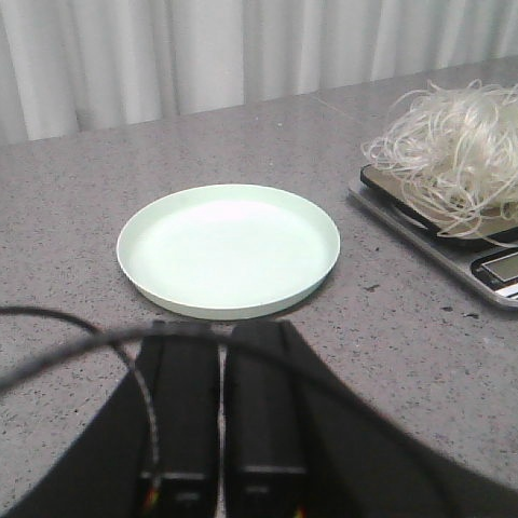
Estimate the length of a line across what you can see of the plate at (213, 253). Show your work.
True span: about 17.8 cm
Edge pixels: (117, 252), (338, 252)
Span in pixels = 338 - 117 = 221 px
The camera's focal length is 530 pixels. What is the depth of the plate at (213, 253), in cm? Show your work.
Distance = focal length * true span / span in pixels = 530 * 17.8 / 221 = 42.7 cm
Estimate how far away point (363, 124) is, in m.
0.690
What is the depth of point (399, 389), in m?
0.325
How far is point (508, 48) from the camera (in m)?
0.930
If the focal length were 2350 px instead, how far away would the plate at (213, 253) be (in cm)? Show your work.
Distance = focal length * true span / span in pixels = 2350 * 17.8 / 221 = 189.3 cm
